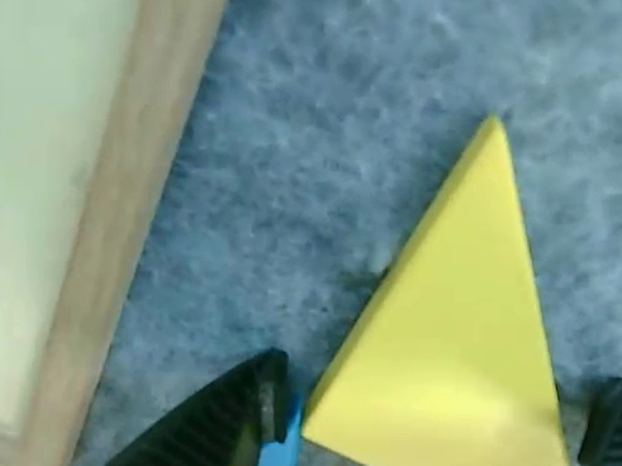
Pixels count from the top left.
**What's the depth to the point at (452,258)?**
97 mm

**What's the depth to the point at (603,76)?**
91 mm

**What's the depth to the point at (171,245)?**
104 mm

**What's the depth to the yellow triangle at (461,336)?**
102 mm

**What's the depth to the point at (502,408)?**
108 mm

**What's the depth to the point at (536,37)?**
90 mm

